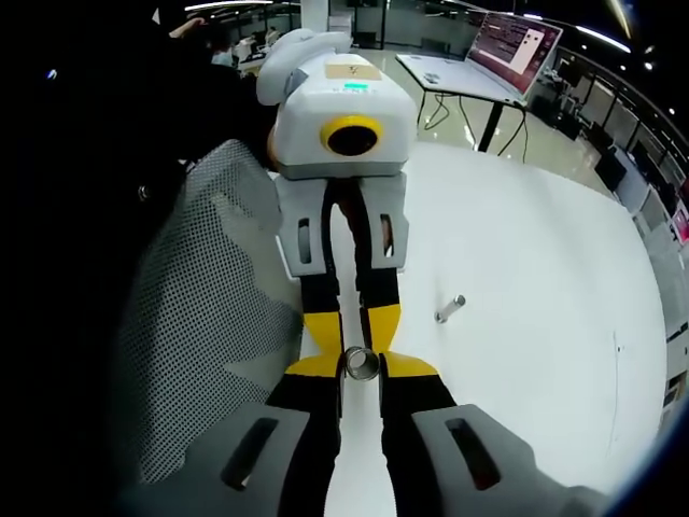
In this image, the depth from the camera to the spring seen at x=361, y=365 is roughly 114 mm.
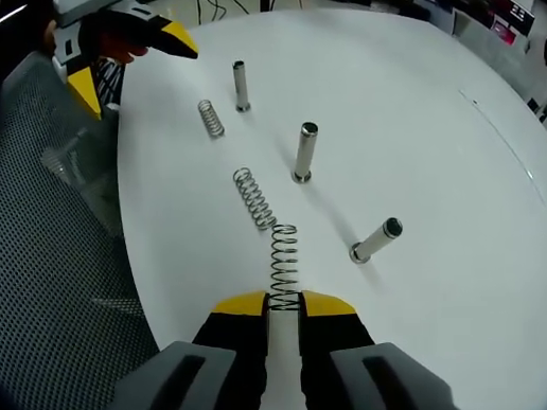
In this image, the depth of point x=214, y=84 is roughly 264 mm.
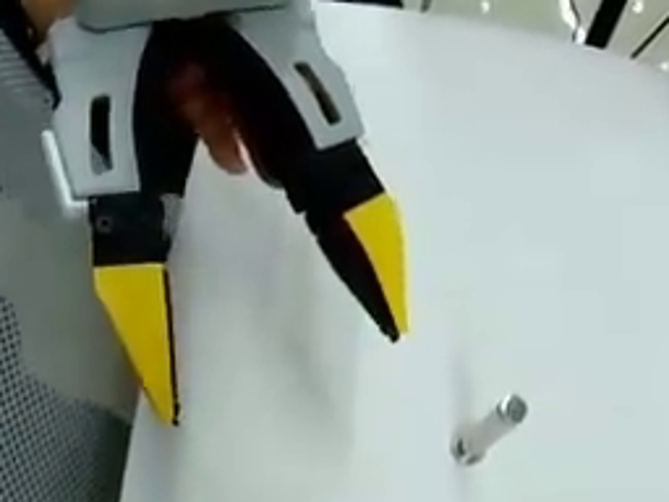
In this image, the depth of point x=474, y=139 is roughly 371 mm.
